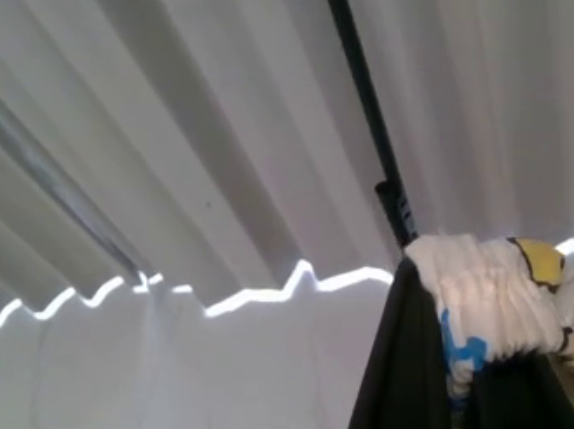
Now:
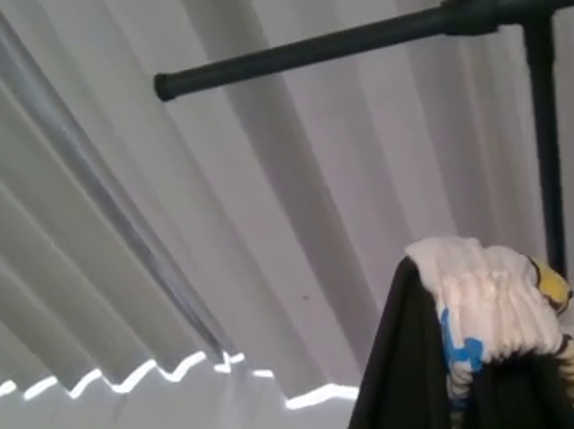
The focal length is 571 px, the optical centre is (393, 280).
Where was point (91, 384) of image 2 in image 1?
[13, 313]
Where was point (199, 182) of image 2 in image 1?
[81, 96]
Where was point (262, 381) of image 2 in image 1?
[181, 296]
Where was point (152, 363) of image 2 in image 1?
[71, 291]
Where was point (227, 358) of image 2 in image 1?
[145, 279]
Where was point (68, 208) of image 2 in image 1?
out of view
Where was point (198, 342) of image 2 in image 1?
[114, 267]
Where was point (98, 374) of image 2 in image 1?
[18, 303]
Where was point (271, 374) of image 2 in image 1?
[189, 288]
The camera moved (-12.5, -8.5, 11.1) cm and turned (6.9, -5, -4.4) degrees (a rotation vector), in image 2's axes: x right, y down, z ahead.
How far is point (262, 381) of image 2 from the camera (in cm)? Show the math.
Same point in image 1: (181, 296)
Lens distortion: small
With the camera's turn undone = (181, 296) rotated by (-6.9, 5, 4.4) degrees = (231, 350)
Shift in x = 231 - 262 = -31 px
Pixels from centre = 231 - 393 = -162 px
Depth = (focal length * move right - pixels from centre * move ahead) / shift = (571 * (-12.5) - (-162) * 11.1) / (-31) = (-7137.5 - (-1798.2)) / (-31) = -5339.3 / (-31) = 172.2 cm
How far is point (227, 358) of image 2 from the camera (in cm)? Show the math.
Same point in image 1: (145, 279)
Lens distortion: small
With the camera's turn undone = (145, 279) rotated by (-6.9, 5, 4.4) degrees = (199, 330)
Shift in x = 199 - 227 = -28 px
Pixels from centre = 199 - 393 = -194 px
Depth = (focal length * move right - pixels from centre * move ahead) / shift = (571 * (-12.5) - (-194) * 11.1) / (-28) = (-7137.5 - (-2153.4)) / (-28) = -4984.1 / (-28) = 178.0 cm
